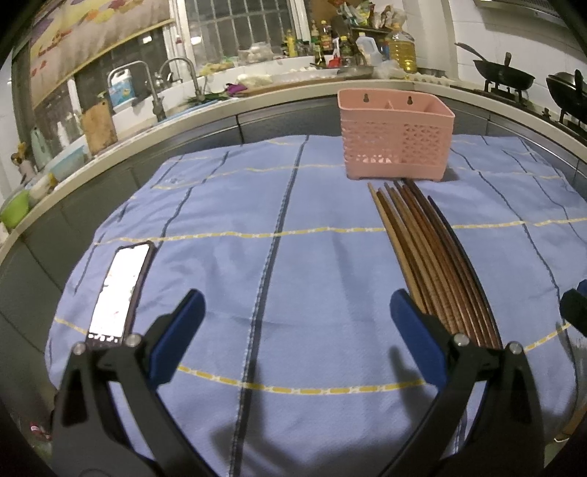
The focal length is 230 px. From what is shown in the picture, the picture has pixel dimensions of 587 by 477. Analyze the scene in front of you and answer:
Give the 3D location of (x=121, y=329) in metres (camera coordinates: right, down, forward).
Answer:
(-0.179, 0.099, 0.163)

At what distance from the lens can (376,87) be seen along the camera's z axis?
0.697m

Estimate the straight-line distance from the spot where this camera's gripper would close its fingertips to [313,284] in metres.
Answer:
0.062

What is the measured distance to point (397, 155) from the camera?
0.274m

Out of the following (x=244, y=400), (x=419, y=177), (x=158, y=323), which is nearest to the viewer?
(x=158, y=323)

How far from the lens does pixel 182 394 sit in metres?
0.127

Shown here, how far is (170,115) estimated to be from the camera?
2.816 feet

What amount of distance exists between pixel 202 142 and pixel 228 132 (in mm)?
85

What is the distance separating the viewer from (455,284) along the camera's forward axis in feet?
0.533

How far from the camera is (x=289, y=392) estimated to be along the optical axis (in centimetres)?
12.9

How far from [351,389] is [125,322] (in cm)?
21.9

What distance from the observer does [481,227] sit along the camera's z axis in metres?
0.206

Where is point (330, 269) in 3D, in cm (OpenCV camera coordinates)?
(2.9, 3.4, 19.9)

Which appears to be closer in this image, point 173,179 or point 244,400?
point 244,400

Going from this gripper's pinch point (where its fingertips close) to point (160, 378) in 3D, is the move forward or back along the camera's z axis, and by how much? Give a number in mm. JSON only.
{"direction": "back", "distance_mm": 73}

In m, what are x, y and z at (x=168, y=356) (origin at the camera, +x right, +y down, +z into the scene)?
(-0.049, 0.047, 0.066)

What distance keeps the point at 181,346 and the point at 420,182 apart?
12.92 inches

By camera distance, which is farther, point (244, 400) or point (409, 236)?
point (409, 236)

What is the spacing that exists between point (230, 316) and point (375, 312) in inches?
4.62

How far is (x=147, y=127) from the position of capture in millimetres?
818

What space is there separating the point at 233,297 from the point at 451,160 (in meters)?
0.417

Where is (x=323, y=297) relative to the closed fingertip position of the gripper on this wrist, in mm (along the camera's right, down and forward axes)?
(22, 19, 49)

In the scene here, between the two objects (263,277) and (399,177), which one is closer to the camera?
(263,277)

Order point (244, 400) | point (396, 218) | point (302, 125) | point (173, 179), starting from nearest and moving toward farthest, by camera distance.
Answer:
point (244, 400) → point (396, 218) → point (173, 179) → point (302, 125)

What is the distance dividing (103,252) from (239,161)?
298mm

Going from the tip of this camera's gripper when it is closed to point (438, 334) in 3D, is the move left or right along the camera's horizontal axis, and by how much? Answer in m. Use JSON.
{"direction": "right", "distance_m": 0.055}

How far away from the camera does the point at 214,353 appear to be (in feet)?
0.501
